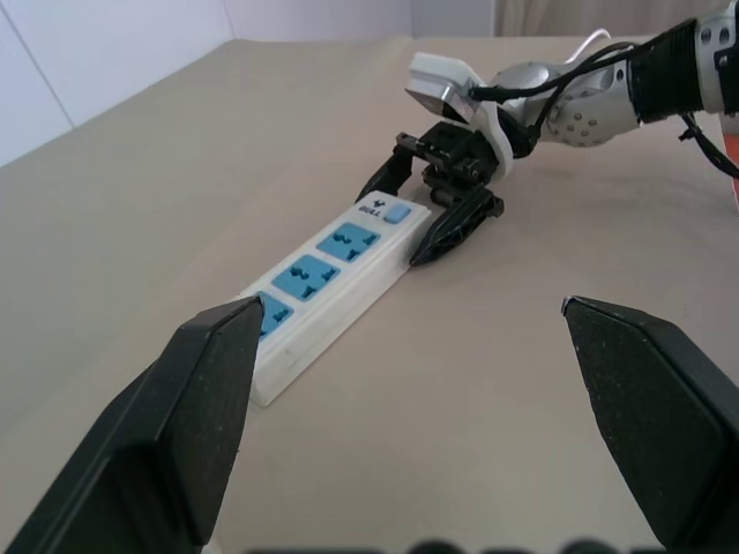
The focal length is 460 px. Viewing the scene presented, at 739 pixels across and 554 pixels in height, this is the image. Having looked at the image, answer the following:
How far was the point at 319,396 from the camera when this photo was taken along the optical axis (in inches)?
10.24

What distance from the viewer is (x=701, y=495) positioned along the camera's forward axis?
0.205 feet

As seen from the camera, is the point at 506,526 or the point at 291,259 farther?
the point at 291,259

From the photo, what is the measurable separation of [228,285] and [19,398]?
14.8cm

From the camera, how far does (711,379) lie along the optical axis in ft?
0.21

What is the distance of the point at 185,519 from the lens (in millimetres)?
67

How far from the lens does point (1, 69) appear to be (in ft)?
1.85

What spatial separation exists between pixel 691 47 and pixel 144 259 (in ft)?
1.40

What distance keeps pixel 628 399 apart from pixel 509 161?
0.29 meters

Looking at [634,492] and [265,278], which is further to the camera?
[265,278]

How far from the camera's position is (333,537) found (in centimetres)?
20.3

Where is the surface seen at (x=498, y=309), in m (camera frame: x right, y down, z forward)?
(0.082, 0.020, 0.291)

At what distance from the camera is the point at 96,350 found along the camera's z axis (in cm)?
30.9

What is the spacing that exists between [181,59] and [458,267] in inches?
28.59

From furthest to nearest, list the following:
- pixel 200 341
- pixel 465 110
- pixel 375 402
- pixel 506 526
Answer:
pixel 465 110 > pixel 375 402 > pixel 506 526 > pixel 200 341

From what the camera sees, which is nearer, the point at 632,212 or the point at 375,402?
the point at 375,402

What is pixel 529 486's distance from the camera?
20.9 centimetres

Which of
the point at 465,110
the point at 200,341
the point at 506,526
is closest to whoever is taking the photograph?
the point at 200,341

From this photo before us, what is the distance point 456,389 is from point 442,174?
174 mm

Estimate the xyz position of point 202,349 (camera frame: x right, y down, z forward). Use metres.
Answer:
(-0.027, 0.011, 0.072)

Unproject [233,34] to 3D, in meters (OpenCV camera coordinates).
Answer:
(-0.269, -0.485, 0.893)

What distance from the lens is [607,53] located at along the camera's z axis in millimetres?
314

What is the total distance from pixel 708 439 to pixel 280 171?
1.462 feet
